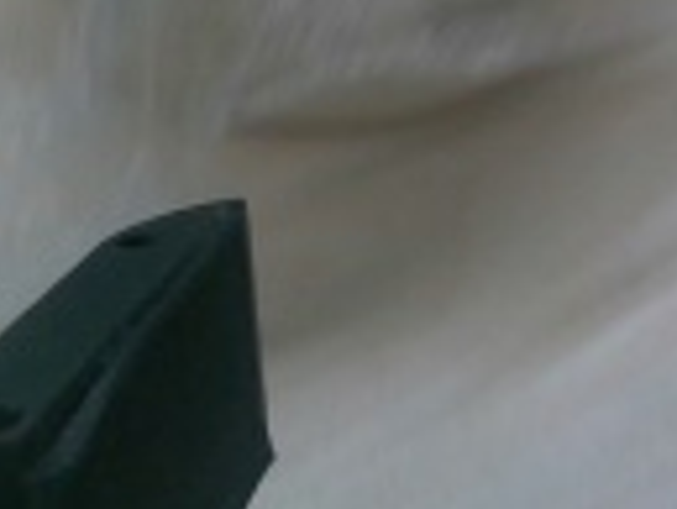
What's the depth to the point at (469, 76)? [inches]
Around 8.1 inches
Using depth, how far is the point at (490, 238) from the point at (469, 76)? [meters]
Around 0.032 meters
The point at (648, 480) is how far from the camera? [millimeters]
Around 168 millimeters
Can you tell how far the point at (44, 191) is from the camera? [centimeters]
Around 20.8 centimeters
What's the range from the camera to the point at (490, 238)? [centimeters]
Around 19.5 centimeters
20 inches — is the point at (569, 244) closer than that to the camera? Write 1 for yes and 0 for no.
1
